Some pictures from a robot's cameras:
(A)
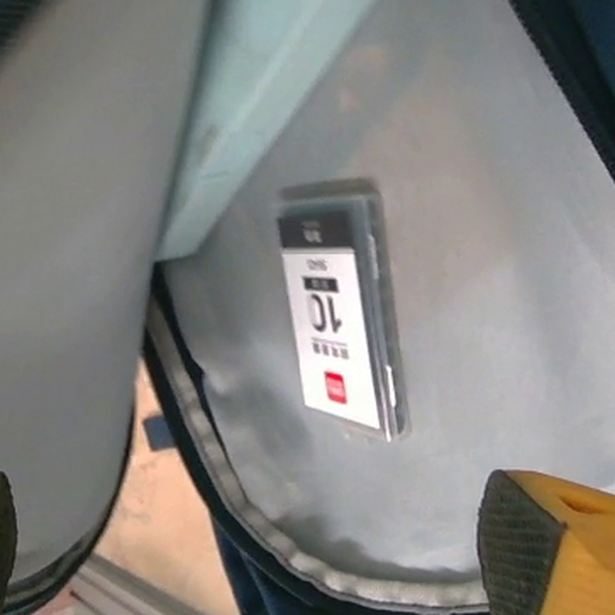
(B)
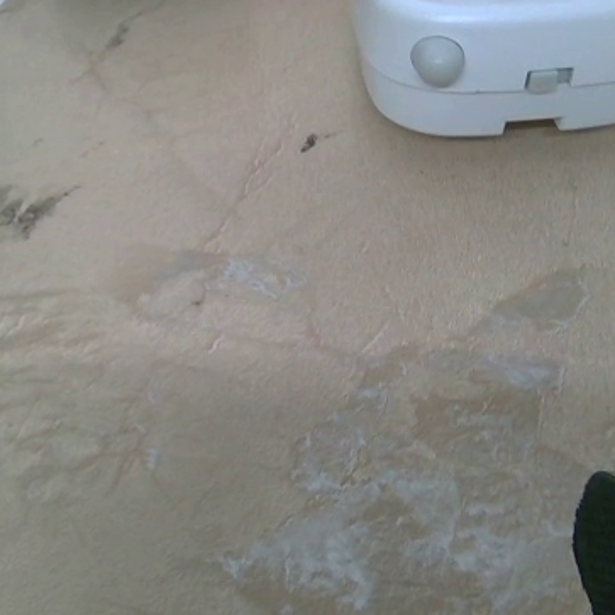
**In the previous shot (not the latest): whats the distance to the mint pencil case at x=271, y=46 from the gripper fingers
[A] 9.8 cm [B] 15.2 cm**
[B] 15.2 cm

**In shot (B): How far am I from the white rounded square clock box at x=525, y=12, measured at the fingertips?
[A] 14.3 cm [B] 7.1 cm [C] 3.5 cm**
[A] 14.3 cm

